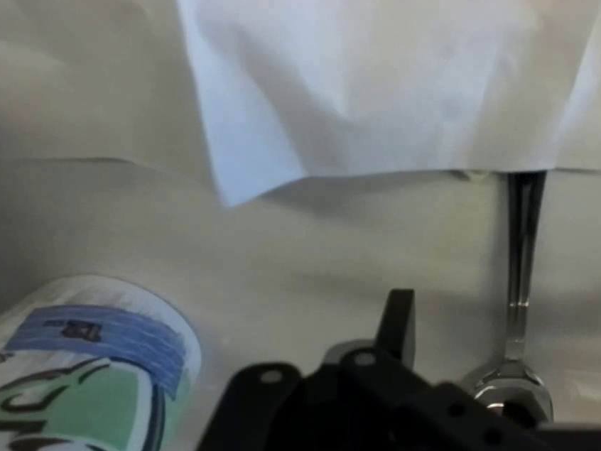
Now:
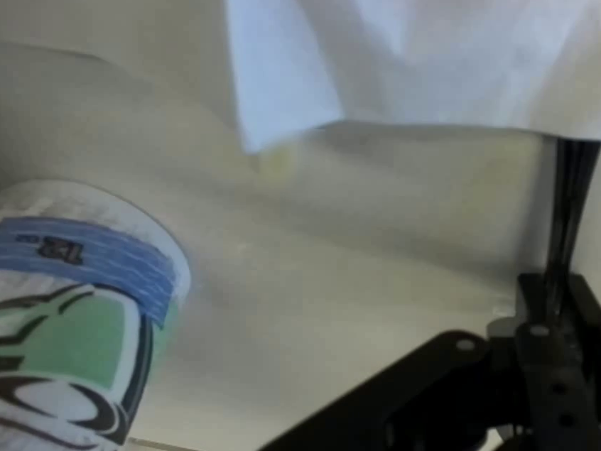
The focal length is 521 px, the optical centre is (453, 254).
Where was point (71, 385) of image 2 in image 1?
[88, 446]
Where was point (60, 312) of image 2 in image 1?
[79, 383]
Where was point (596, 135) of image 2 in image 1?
[529, 167]
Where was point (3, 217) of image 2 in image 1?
[34, 308]
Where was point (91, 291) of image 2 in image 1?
[107, 364]
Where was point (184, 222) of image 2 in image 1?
[192, 301]
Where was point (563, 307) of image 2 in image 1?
moved
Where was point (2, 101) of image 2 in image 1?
[35, 212]
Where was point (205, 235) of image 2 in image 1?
[211, 311]
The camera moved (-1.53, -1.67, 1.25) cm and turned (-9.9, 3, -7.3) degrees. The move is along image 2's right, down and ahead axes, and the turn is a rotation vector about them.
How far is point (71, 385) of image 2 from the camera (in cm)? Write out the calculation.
Match in image 1: (88, 446)
Lens distortion: small
Without the rotation = (88, 446) rotated by (9.9, -3, 7.3) degrees = (46, 306)
Parallax in y = 306 - 385 = -79 px
Pixels from centre = 306 - 254 = 52 px
Depth = (focal length * move down - pixels from centre * move ahead) / parallax = (521 * (-1.67) - 52 * 1.25) / (-79) = (-870.07 - 65) / (-79) = -935.07 / (-79) = 11.8 cm
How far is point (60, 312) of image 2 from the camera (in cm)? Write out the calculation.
Match in image 1: (79, 383)
Lens distortion: small
Without the rotation = (79, 383) rotated by (9.9, -3, 7.3) degrees = (36, 243)
Parallax in y = 243 - 312 = -69 px
Pixels from centre = 243 - 254 = -11 px
Depth = (focal length * move down - pixels from centre * move ahead) / parallax = (521 * (-1.67) - (-11) * 1.25) / (-69) = (-870.07 - (-13.75)) / (-69) = -856.32 / (-69) = 12.4 cm
